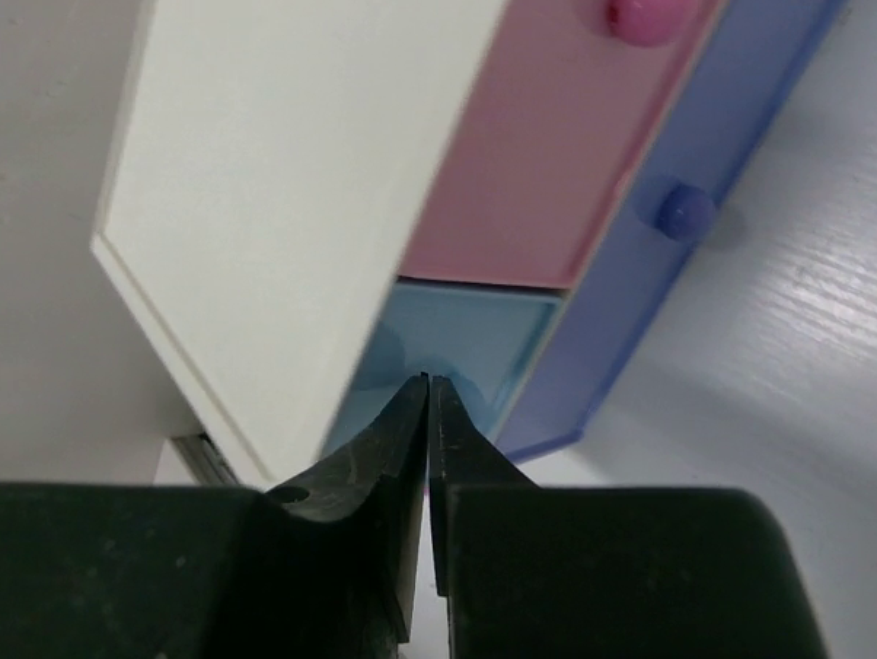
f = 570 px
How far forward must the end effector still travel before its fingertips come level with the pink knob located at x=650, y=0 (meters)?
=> The pink knob located at x=650, y=0 is 0.047 meters ahead.
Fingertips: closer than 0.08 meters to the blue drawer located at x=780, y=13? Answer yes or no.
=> no
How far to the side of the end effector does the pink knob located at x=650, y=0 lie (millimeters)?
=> Something like 48 millimeters right.
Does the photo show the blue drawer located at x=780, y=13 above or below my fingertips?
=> In the photo, the blue drawer located at x=780, y=13 is above the fingertips.
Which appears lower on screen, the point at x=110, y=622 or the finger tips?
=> The point at x=110, y=622 is lower in the 2D image.
